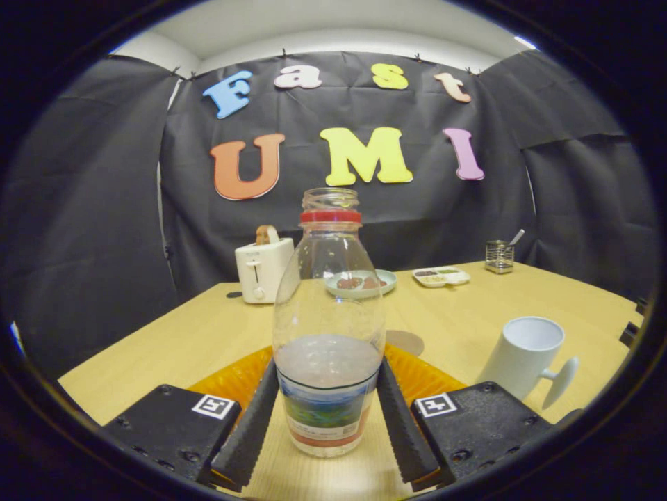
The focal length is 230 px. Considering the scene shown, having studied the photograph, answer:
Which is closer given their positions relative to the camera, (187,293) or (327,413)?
(327,413)

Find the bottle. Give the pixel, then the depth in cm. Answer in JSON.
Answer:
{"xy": [328, 327], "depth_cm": 9.4}

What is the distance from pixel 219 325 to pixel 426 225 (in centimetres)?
78.5

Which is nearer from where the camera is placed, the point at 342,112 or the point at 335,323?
the point at 335,323

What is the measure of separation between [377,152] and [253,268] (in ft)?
2.258

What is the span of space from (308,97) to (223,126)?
1.355 ft

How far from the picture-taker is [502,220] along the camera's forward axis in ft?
2.793

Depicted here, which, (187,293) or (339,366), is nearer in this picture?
(339,366)

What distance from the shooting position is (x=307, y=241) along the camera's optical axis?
0.107 meters

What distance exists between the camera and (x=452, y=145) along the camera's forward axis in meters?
0.822

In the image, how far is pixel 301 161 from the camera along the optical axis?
80.9cm

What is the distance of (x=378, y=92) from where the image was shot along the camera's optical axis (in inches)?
32.05

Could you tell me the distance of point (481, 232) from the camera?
0.851 meters

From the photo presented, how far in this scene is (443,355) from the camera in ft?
0.779

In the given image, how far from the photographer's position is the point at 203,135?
0.779m

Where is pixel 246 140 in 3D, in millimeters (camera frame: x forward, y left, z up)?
(798, 354, 528)

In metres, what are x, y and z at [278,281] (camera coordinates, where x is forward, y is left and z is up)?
(0.515, 0.129, -0.082)

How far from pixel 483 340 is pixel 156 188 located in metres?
1.180
